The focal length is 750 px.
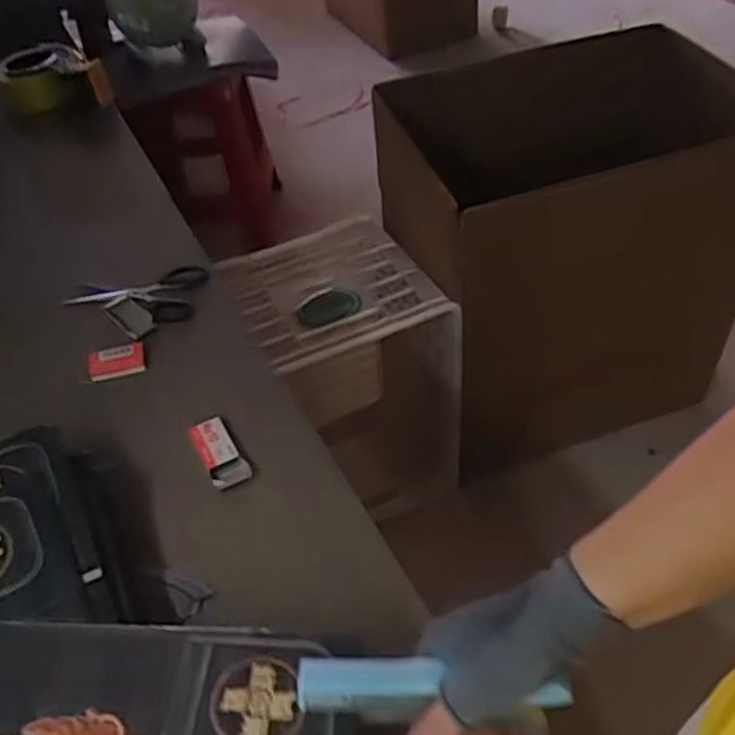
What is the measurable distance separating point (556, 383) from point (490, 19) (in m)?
1.567

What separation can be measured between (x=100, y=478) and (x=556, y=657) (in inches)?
14.72

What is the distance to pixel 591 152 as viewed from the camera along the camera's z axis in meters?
1.472

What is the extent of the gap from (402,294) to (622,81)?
60.5 centimetres

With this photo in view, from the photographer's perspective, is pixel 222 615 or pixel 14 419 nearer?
pixel 222 615

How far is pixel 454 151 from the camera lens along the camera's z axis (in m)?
1.408

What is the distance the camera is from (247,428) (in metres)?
0.672

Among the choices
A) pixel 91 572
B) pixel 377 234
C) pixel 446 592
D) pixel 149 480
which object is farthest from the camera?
pixel 446 592

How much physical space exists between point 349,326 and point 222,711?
722 millimetres

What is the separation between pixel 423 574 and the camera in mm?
1440

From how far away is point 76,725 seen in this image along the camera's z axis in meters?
0.423

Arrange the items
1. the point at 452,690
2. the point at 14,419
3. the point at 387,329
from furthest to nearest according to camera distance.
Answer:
the point at 387,329
the point at 14,419
the point at 452,690

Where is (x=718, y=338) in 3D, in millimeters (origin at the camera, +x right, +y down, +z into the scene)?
(618, -52, 1314)

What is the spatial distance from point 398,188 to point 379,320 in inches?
9.21

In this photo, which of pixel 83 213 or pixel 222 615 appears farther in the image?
pixel 83 213

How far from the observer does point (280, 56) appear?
2373 mm

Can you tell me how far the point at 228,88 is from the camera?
1.782m

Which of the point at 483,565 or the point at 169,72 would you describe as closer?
the point at 483,565

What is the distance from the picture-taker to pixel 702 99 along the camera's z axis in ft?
4.672

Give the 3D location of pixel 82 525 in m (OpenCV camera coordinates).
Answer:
(-0.208, 0.115, 0.545)

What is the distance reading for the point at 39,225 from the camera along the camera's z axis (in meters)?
0.968

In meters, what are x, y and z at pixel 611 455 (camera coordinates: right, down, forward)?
(0.476, 0.171, 1.456)

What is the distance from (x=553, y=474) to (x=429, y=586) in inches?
12.72
